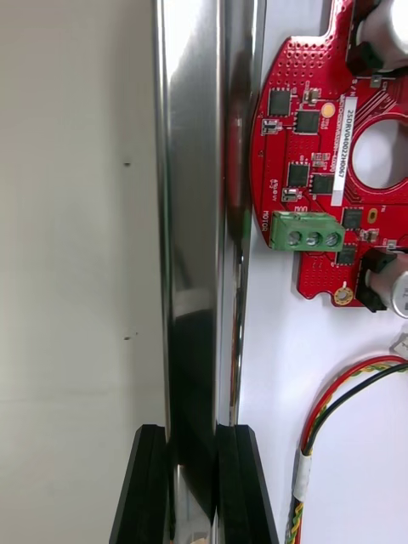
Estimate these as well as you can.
How far from the camera would you say the round red board near (318, 170) is?
(1) 112 millimetres (2) 36 millimetres (3) 64 millimetres
1

How far from the camera would you say the point at (161, 413) is?
(1) 143 millimetres (2) 79 millimetres
1

How far from the camera would you say the point at (143, 211) is?
(1) 250 millimetres (2) 116 millimetres (3) 54 millimetres (4) 25 millimetres
2

